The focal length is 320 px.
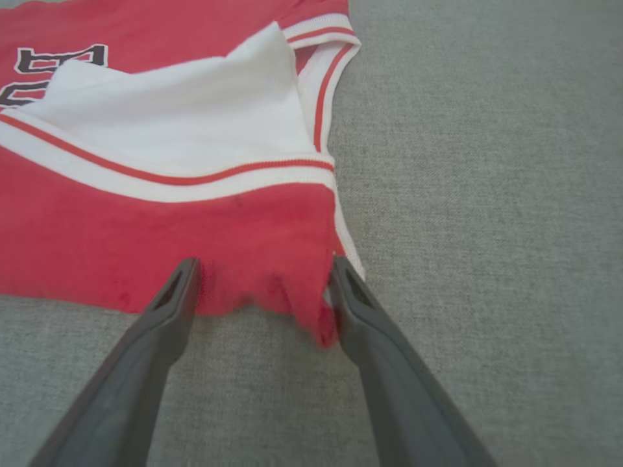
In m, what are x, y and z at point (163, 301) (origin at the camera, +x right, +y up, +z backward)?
(-0.042, -0.019, -0.084)

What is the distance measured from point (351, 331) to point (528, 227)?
3.51 inches

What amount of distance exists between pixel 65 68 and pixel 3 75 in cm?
5.1

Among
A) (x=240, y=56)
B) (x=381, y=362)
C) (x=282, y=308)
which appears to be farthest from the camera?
(x=240, y=56)

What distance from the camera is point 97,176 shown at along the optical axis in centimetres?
12.5

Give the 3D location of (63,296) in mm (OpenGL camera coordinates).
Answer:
(-95, -24, -110)

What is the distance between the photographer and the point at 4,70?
177 millimetres

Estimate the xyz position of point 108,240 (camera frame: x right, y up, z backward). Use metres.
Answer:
(-0.079, -0.002, -0.116)

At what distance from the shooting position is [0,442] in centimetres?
8.2

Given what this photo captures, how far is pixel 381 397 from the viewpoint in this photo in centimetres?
6.8

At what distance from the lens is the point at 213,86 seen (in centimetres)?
13.7

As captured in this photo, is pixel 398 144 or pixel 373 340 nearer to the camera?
pixel 373 340

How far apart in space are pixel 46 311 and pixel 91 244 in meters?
0.030

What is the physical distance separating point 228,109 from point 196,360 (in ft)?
0.346

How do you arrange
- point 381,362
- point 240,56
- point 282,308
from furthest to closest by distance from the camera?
point 240,56
point 282,308
point 381,362

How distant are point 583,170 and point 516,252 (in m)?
0.057

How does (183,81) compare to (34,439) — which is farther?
(183,81)

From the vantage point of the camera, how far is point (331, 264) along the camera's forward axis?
103 mm

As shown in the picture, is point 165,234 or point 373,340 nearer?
point 373,340

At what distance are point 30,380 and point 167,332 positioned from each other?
0.217 ft

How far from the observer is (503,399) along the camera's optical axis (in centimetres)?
9.7

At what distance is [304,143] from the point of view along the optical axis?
0.130 metres

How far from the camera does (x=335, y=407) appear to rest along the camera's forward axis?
9.4cm
